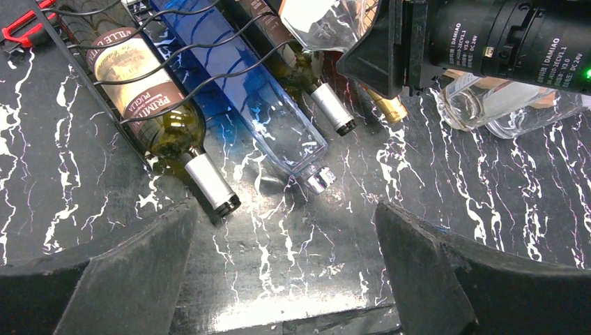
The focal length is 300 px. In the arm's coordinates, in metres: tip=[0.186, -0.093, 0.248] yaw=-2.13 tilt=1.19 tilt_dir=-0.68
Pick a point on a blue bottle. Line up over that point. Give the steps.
Blue bottle: pixel (294, 146)
Where the gripper would land: (233, 239)
Error right in the image: about 0.052 m
Error up in the image: about 0.095 m
Image right, in the arm's axes = (cos(yaw), sin(yaw)) = (cos(-2.13), sin(-2.13)) = (-0.531, -0.848)
Image up, in the arm's axes = (-sin(yaw), cos(yaw)) = (0.848, -0.531)
Move = error right * image right + error up * image up = 0.052 * (-0.531, -0.848) + 0.095 * (0.848, -0.531) = (0.053, -0.095) m
New position = tip + move = (0.186, -0.093) + (0.053, -0.095) = (0.239, -0.188) m
Length of the move = sqrt(0.053^2 + (-0.095)^2) = 0.109 m
Lined up to begin with (within 0.02 m)? 0.109 >= 0.02, so no
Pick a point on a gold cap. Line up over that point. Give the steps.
Gold cap: pixel (392, 108)
Where the gripper would land: (233, 239)
Error right in the image: about 0.205 m
Error up in the image: about 0.179 m
Image right, in the arm's axes = (cos(yaw), sin(yaw)) = (cos(-2.13), sin(-2.13)) = (-0.531, -0.848)
Image up, in the arm's axes = (-sin(yaw), cos(yaw)) = (0.848, -0.531)
Move = error right * image right + error up * image up = 0.205 * (-0.531, -0.848) + 0.179 * (0.848, -0.531) = (0.043, -0.269) m
New position = tip + move = (0.186, -0.093) + (0.043, -0.269) = (0.229, -0.362) m
Length of the move = sqrt(0.043^2 + (-0.269)^2) = 0.272 m
Lined up to begin with (within 0.02 m)? 0.272 >= 0.02, so no
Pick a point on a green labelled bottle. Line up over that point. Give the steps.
Green labelled bottle: pixel (171, 134)
Where the gripper would land: (233, 239)
Error right in the image: about -0.077 m
Error up in the image: about 0.100 m
Image right, in the arm's axes = (cos(yaw), sin(yaw)) = (cos(-2.13), sin(-2.13)) = (-0.531, -0.848)
Image up, in the arm's axes = (-sin(yaw), cos(yaw)) = (0.848, -0.531)
Move = error right * image right + error up * image up = -0.077 * (-0.531, -0.848) + 0.100 * (0.848, -0.531) = (0.126, 0.012) m
New position = tip + move = (0.186, -0.093) + (0.126, 0.012) = (0.312, -0.081) m
Length of the move = sqrt(0.126^2 + 0.012^2) = 0.127 m
Lined up to begin with (within 0.02 m)? 0.127 >= 0.02, so no
